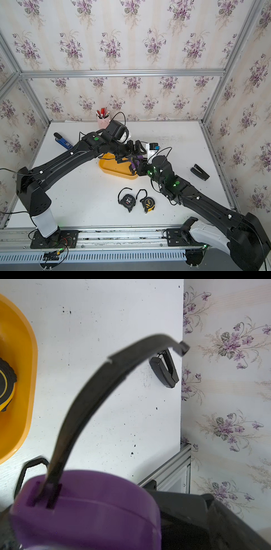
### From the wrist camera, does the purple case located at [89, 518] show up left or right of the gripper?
left

